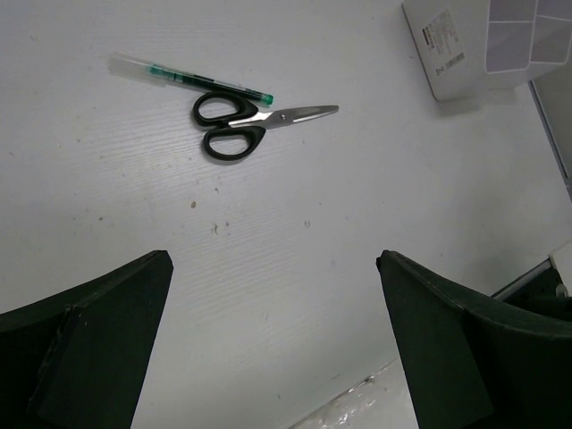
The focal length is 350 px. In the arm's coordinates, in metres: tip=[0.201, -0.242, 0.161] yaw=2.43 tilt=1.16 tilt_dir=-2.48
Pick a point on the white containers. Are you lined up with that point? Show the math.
White containers: at (447, 71)
Where the gripper would land if lowered vertically: (202, 278)
Error right in the image ~ 0.275 m
Error up in the image ~ 0.253 m
Image right, in the arm's axes = (cos(yaw), sin(yaw)) = (cos(2.43), sin(2.43)) = (-0.757, 0.653)
Image up, in the arm's axes = (-sin(yaw), cos(yaw)) = (-0.653, -0.757)
Move = error right * image right + error up * image up = 0.275 * (-0.757, 0.653) + 0.253 * (-0.653, -0.757) = (-0.373, -0.012) m
New position = tip + move = (0.201, -0.242) + (-0.373, -0.012) = (-0.172, -0.254) m
Length of the move = sqrt((-0.373)**2 + (-0.012)**2) = 0.373 m
Lined up (within 0.02 m)? 0.373 >= 0.02, so no
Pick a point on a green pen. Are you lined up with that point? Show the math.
Green pen: at (189, 79)
Where the gripper would land if lowered vertically: (202, 278)
Error right in the image ~ -0.023 m
Error up in the image ~ 0.172 m
Image right, in the arm's axes = (cos(yaw), sin(yaw)) = (cos(2.43), sin(2.43)) = (-0.757, 0.653)
Image up, in the arm's axes = (-sin(yaw), cos(yaw)) = (-0.653, -0.757)
Move = error right * image right + error up * image up = -0.023 * (-0.757, 0.653) + 0.172 * (-0.653, -0.757) = (-0.095, -0.145) m
New position = tip + move = (0.201, -0.242) + (-0.095, -0.145) = (0.106, -0.387) m
Length of the move = sqrt((-0.095)**2 + (-0.145)**2) = 0.173 m
Lined up (within 0.02 m)? 0.173 >= 0.02, so no
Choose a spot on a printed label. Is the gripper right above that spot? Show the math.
Printed label: at (442, 40)
Where the gripper would land if lowered vertically: (202, 278)
Error right in the image ~ 0.262 m
Error up in the image ~ 0.286 m
Image right, in the arm's axes = (cos(yaw), sin(yaw)) = (cos(2.43), sin(2.43)) = (-0.757, 0.653)
Image up, in the arm's axes = (-sin(yaw), cos(yaw)) = (-0.653, -0.757)
Move = error right * image right + error up * image up = 0.262 * (-0.757, 0.653) + 0.286 * (-0.653, -0.757) = (-0.385, -0.045) m
New position = tip + move = (0.201, -0.242) + (-0.385, -0.045) = (-0.184, -0.287) m
Length of the move = sqrt((-0.385)**2 + (-0.045)**2) = 0.388 m
Lined up (within 0.02 m)? 0.388 >= 0.02, so no
